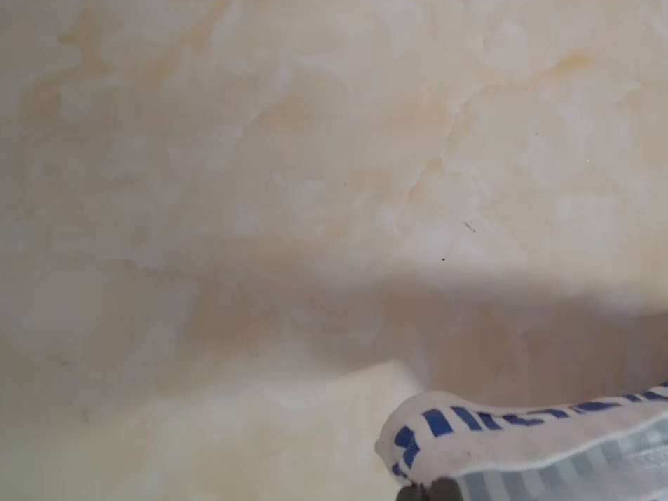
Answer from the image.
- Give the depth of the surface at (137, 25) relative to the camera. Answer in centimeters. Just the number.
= 17.3
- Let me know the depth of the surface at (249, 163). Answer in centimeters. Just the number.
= 16.7
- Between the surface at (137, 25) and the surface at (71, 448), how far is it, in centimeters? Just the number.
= 13.1
